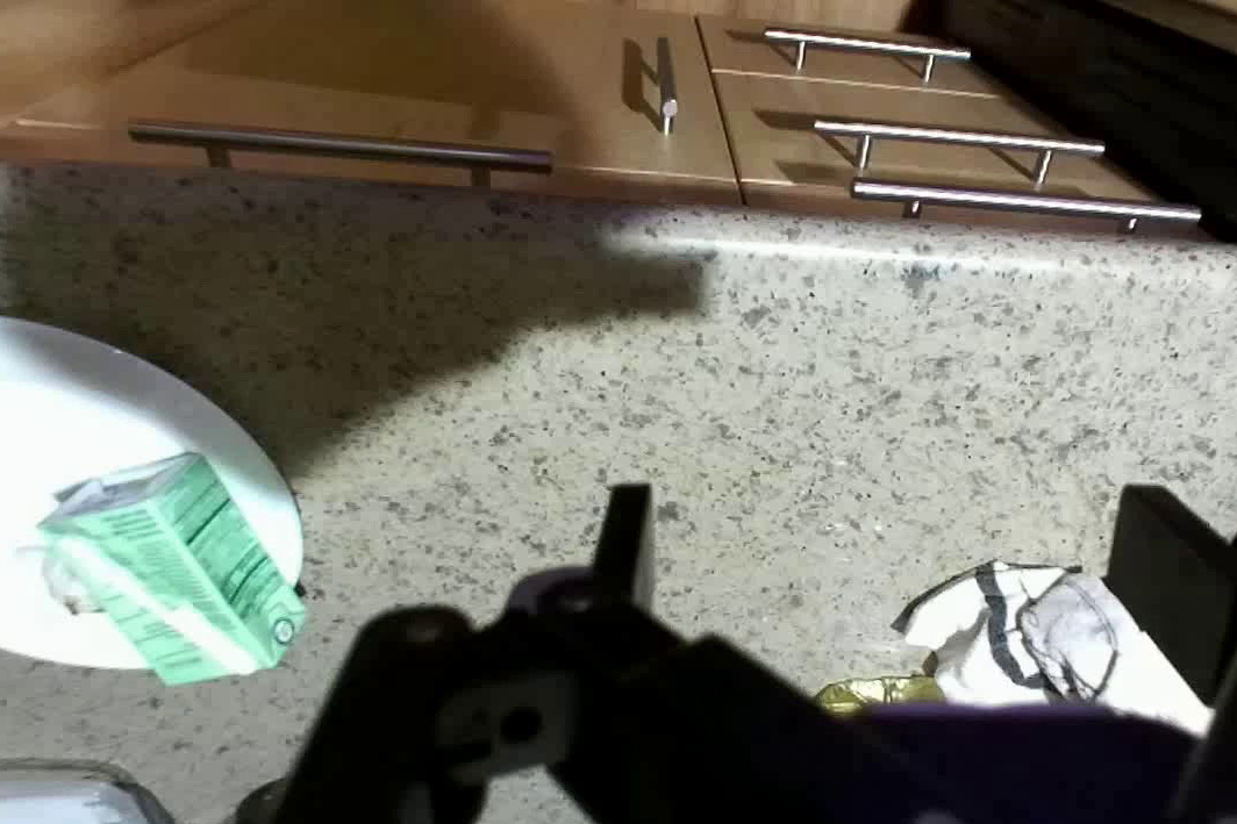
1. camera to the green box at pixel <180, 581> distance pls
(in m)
It's roughly 0.401 meters from the lens.
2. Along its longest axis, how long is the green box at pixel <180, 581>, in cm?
That's around 11.6 centimeters.
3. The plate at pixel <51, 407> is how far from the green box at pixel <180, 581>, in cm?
Looks like 10.1 centimeters.
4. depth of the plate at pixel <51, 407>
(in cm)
Depth: 39.8 centimeters.
